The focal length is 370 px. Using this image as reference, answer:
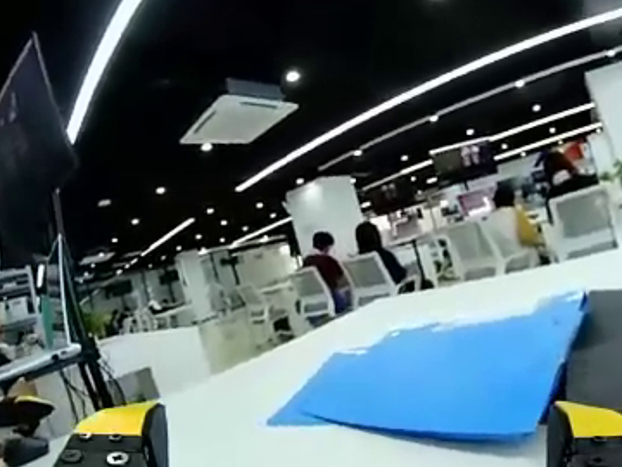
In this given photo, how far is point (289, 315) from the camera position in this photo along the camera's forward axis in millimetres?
4852

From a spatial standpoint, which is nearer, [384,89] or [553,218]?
[553,218]

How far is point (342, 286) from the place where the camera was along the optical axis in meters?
3.72

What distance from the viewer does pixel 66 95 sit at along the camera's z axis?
2524 mm

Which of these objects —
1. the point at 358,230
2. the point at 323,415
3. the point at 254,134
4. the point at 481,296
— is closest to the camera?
the point at 323,415

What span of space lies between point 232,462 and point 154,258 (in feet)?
19.29

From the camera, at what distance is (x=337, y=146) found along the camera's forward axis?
551.4cm

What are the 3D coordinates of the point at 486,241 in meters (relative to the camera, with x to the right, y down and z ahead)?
(1.401, 0.055, 2.689)

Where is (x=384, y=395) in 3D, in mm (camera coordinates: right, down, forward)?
(81, 185, 383)

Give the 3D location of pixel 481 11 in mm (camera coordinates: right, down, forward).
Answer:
(1753, -2434, 3088)

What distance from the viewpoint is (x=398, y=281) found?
3231 mm

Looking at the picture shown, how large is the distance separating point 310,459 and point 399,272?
3048mm

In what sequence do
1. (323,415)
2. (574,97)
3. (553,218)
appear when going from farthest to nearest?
(574,97), (553,218), (323,415)

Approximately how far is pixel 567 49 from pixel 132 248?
781.0 cm

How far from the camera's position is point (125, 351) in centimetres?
200.1

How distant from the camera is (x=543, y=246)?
8.529ft

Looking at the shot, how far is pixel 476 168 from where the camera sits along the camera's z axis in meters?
3.41

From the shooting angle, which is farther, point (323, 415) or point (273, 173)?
point (273, 173)

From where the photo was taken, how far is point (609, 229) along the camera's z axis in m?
1.95

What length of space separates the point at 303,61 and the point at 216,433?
3.75 meters

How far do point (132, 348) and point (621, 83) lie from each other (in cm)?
776.6

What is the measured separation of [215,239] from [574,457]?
228.14 inches

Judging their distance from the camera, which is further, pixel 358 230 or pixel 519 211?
pixel 358 230
